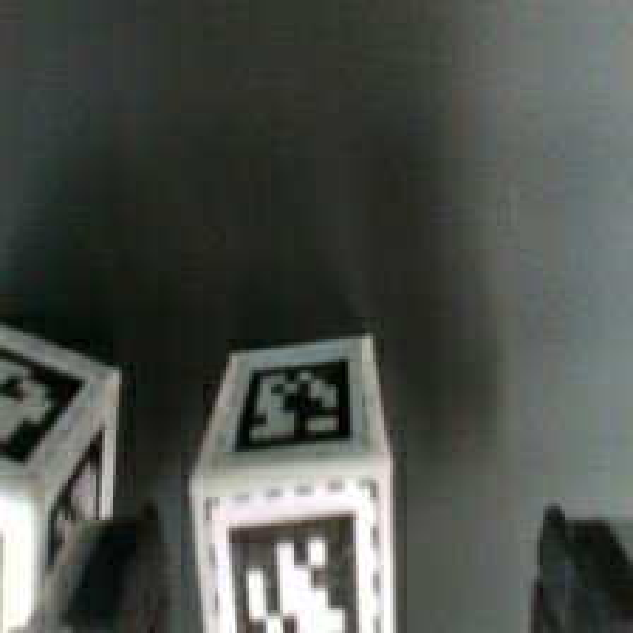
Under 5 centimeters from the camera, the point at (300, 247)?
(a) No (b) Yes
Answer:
(a)
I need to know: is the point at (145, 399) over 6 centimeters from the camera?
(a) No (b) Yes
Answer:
(b)
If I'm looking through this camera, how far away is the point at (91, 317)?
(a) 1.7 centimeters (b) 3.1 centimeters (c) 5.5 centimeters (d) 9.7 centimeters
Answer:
(d)
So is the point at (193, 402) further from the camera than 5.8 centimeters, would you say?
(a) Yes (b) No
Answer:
(a)
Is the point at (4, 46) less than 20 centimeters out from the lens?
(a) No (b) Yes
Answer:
(b)
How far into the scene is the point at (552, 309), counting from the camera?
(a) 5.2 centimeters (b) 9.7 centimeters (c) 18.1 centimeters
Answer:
(b)
